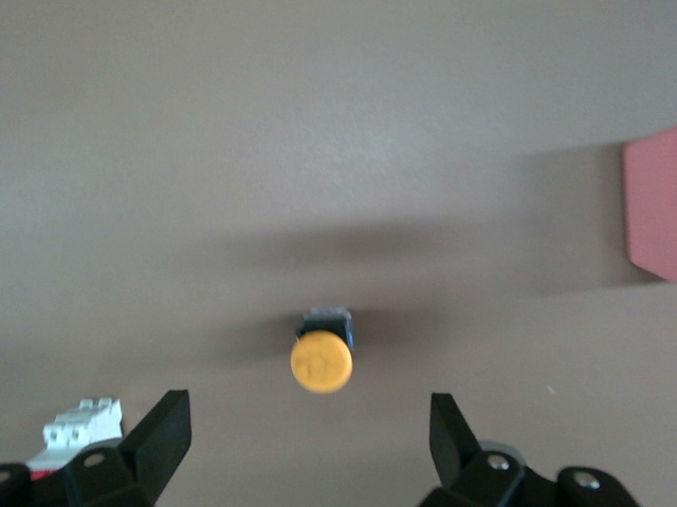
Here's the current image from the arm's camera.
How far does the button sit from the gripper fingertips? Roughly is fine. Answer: 10 cm
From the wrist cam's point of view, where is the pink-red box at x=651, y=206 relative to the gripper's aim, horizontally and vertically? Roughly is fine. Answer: 23 cm right, then 8 cm up
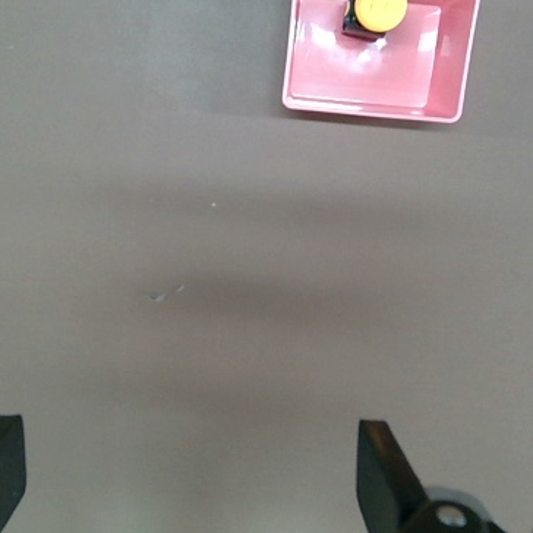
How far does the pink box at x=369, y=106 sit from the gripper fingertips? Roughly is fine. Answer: 42 cm
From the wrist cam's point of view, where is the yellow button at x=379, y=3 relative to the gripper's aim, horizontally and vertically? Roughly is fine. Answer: 13 cm right, then 20 cm up
